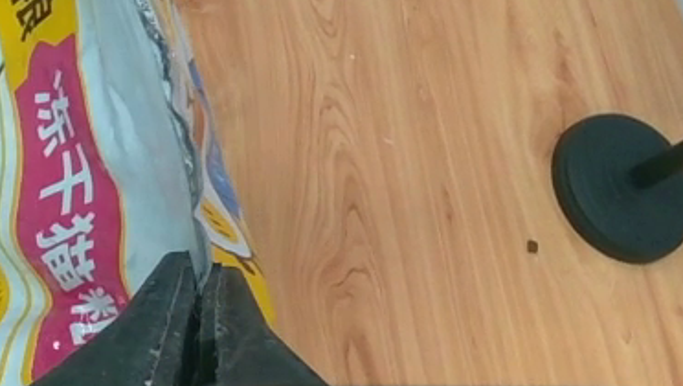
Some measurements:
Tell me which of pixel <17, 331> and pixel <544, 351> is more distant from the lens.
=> Pixel <544, 351> is the farther one.
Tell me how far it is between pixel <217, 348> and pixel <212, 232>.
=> About 2.1 inches.
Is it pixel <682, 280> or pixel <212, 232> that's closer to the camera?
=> That would be pixel <212, 232>.
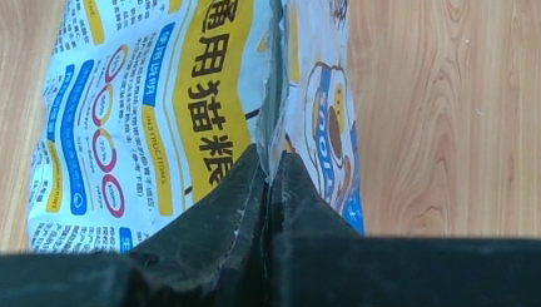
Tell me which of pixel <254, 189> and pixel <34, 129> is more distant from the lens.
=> Pixel <34, 129> is the farther one.
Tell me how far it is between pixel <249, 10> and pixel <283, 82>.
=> About 1.2 inches.
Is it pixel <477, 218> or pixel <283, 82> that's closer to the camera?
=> That would be pixel <283, 82>.
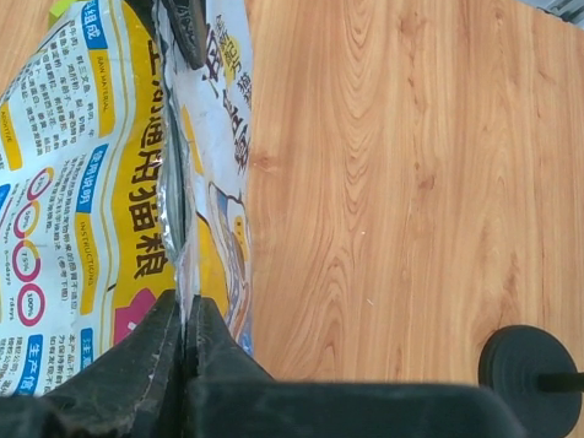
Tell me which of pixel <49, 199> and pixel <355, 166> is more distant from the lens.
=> Pixel <355, 166> is the farther one.
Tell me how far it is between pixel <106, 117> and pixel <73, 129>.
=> About 0.8 inches.
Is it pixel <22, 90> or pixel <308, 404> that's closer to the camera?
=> That would be pixel <308, 404>.
